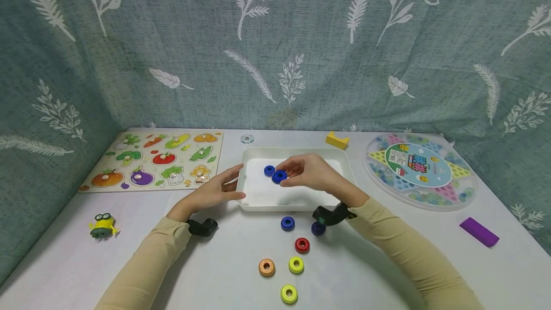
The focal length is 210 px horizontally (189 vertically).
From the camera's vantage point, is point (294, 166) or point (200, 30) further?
point (200, 30)

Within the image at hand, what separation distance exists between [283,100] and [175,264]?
49.2cm

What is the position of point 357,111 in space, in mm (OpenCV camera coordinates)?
(228, -145, 632)

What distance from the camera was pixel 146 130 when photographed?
620 millimetres

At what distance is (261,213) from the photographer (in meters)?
0.459

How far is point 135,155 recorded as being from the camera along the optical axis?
54.6cm

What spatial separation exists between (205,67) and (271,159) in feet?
1.028

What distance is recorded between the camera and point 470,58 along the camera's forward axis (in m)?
0.513

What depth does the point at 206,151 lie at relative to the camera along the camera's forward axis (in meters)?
0.572

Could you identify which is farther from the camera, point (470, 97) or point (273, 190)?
point (470, 97)

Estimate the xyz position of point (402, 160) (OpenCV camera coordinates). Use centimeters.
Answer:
(32.5, 1.6, 56.5)

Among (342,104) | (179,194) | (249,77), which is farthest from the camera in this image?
(342,104)

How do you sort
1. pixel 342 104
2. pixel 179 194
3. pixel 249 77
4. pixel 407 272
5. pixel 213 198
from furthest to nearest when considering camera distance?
pixel 342 104, pixel 249 77, pixel 179 194, pixel 213 198, pixel 407 272

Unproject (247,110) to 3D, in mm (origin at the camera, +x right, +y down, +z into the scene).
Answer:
(-105, -146, 621)

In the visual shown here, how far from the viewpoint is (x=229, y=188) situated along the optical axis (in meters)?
0.469

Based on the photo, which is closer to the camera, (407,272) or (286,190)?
(407,272)

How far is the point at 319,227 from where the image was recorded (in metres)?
0.424

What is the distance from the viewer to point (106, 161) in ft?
1.743

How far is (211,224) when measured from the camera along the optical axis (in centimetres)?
40.8

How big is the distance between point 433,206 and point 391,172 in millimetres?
119

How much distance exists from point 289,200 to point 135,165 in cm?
39.8

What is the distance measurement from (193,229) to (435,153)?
0.650 meters

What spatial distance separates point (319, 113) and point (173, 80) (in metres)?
0.415
